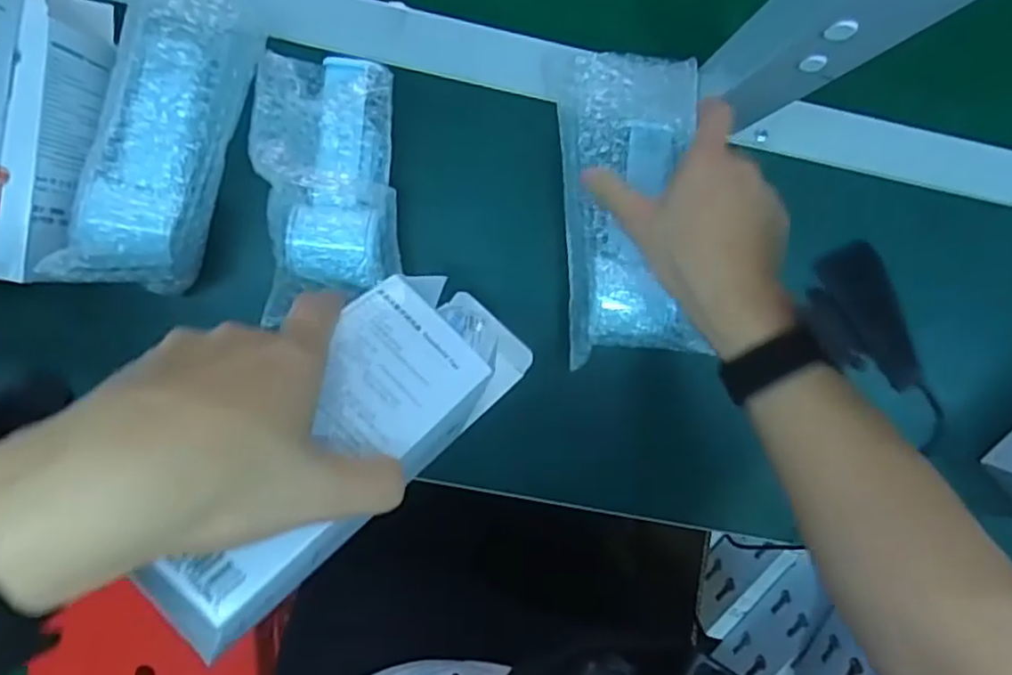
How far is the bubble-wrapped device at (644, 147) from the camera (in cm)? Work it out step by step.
Endpoints: (624, 54), (640, 348)
True size ≈ 20.2 cm
Apparent size = √((640 - 624)² + (348 - 54)²) = 294 px
Focal length ≈ 680 px
Depth = focal length × true size / apparent size = 680 × 20.2 / 294 = 46.7 cm
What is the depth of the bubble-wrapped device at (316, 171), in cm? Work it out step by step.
Endpoints: (266, 53), (278, 324)
True size ≈ 18.2 cm
Apparent size = √((278 - 266)² + (324 - 53)²) = 271 px
Depth = focal length × true size / apparent size = 680 × 18.2 / 271 = 45.7 cm
